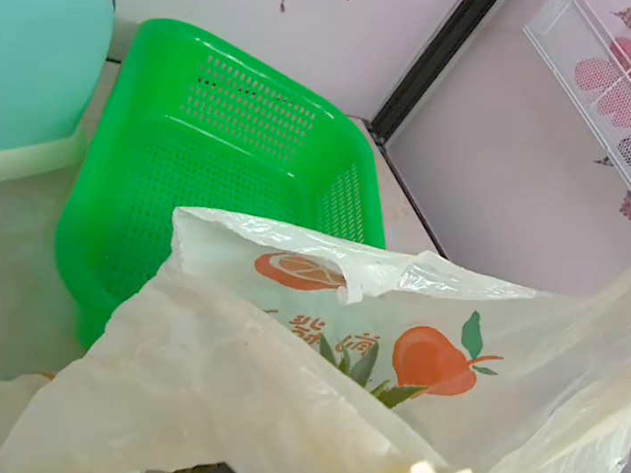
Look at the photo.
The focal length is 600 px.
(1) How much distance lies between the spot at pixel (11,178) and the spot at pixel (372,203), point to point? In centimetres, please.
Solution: About 31.8cm, straight-line.
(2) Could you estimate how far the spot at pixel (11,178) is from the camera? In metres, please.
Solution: Roughly 0.556m.
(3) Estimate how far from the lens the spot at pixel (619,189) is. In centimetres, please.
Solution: That's 72.6cm.
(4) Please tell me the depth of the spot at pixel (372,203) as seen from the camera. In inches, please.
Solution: Maybe 26.1in.
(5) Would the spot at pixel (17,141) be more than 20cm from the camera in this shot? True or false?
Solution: True
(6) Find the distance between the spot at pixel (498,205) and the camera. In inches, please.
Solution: It's roughly 34.5in from the lens.
